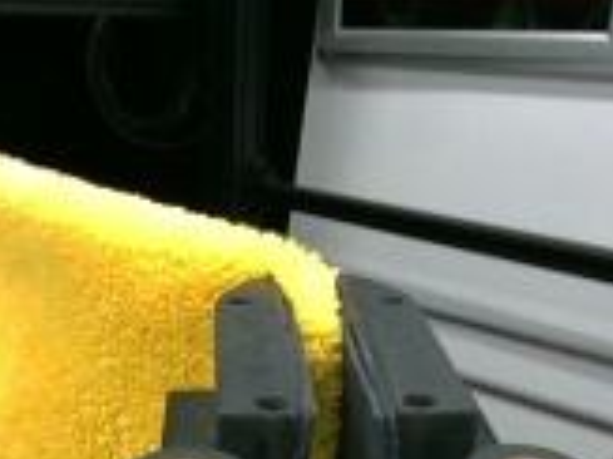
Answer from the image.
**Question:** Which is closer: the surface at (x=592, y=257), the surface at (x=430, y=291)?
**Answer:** The surface at (x=592, y=257), by the look of it.

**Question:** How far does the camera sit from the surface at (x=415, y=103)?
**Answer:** It's 1.55 m away.

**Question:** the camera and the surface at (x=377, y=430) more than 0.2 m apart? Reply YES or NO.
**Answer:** NO

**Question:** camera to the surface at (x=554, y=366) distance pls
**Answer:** The camera is 1.46 m from the surface at (x=554, y=366).

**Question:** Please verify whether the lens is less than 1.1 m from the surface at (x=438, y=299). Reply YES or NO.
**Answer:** NO

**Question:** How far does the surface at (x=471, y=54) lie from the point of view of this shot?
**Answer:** 1.45 m from the camera.

